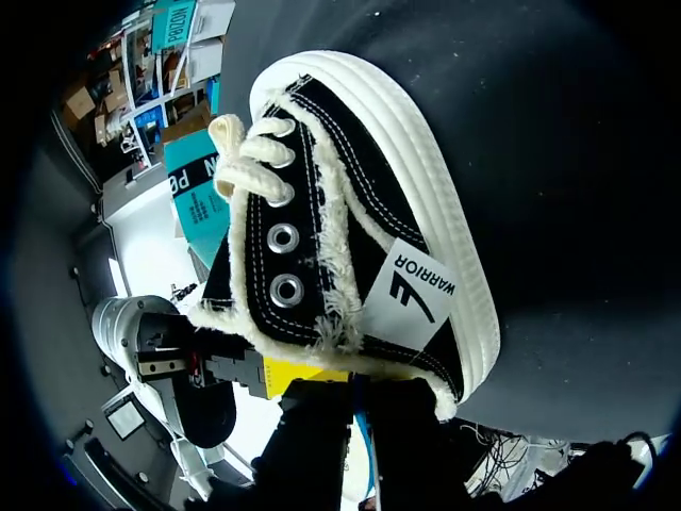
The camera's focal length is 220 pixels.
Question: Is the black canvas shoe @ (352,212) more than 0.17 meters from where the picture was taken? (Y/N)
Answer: N

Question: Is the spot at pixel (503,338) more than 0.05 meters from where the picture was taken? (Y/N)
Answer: Y

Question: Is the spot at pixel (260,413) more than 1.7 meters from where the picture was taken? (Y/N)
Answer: Y

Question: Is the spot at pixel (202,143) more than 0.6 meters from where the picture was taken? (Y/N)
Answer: N

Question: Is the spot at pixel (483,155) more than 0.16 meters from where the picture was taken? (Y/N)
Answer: N

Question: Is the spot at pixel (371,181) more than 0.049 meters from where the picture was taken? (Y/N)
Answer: Y

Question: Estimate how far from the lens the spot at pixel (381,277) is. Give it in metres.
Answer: 0.079 meters

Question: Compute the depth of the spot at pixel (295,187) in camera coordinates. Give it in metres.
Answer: 0.080 meters

